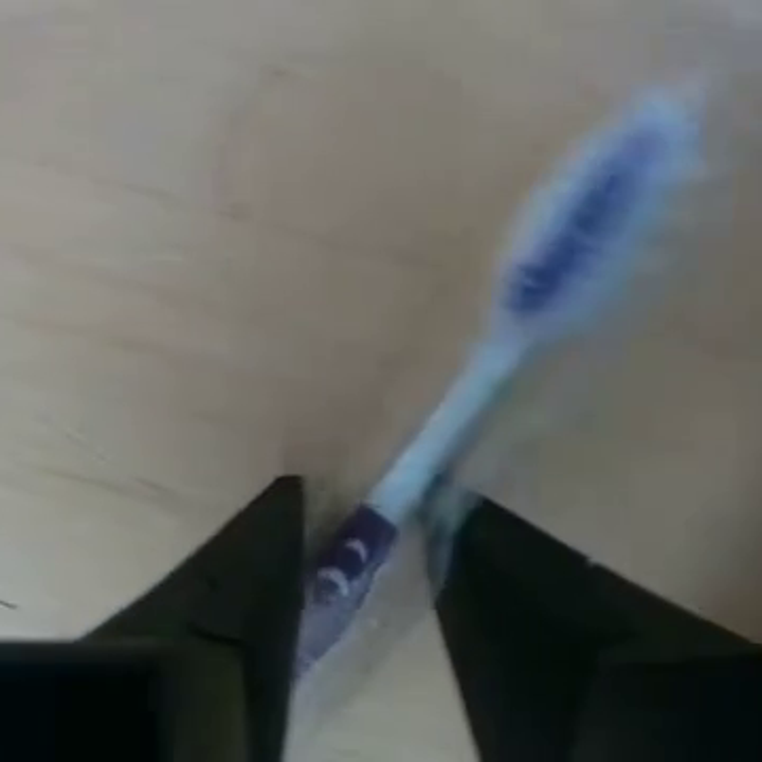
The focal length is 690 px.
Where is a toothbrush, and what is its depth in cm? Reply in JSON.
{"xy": [585, 214], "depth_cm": 7.4}
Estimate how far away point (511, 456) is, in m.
0.081
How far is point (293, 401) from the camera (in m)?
0.078
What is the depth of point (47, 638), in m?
0.092
